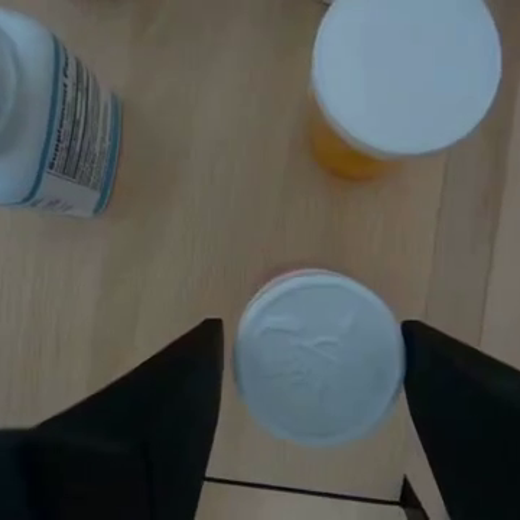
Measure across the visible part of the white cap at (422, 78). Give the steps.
Actual span ≈ 4.4 cm
Endpoints: (312, 78), (499, 78)
Span in pixels = 499 - 312 = 187 px
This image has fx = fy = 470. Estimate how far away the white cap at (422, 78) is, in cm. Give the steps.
Depth = focal length × actual span / span in pixels = 470 × 4.4 / 187 = 11.1 cm
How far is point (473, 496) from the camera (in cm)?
7.6
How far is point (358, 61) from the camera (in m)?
0.110
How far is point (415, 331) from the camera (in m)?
0.099
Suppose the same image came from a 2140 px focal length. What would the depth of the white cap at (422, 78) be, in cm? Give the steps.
Depth = focal length × actual span / span in pixels = 2140 × 4.4 / 187 = 50.4 cm
